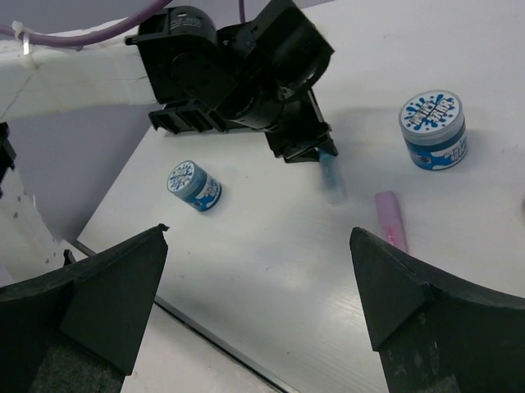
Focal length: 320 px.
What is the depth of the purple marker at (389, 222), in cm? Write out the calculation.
True size ≈ 2.4 cm
Edges: (379, 224), (401, 220)
Apparent size = sqrt((401 - 379)^2 + (224 - 220)^2) = 22 px
Distance = focal length * true size / apparent size = 320 * 2.4 / 22 = 34.9 cm
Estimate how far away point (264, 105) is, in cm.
31.2
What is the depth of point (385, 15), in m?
0.582
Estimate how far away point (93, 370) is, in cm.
9.0
